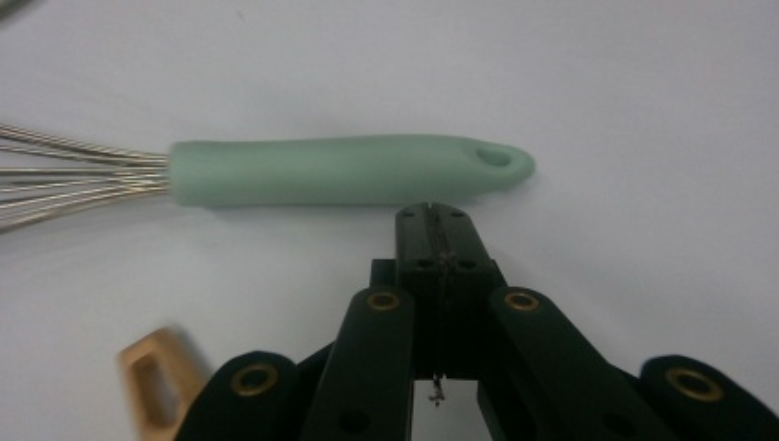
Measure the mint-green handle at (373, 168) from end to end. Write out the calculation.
Actual size: about 13.3 cm
Edge pixels: (171, 171), (533, 167)
Size in pixels = sqrt((533 - 171)^2 + (171 - 167)^2) = 362 px
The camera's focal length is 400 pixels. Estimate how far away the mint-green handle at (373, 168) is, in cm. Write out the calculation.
Distance = focal length * actual size / size in pixels = 400 * 13.3 / 362 = 14.7 cm
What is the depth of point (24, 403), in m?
0.125
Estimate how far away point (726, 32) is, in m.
0.206
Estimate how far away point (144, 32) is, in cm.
18.8
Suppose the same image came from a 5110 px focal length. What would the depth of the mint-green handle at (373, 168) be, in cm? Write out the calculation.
Distance = focal length * actual size / size in pixels = 5110 * 13.3 / 362 = 187.7 cm
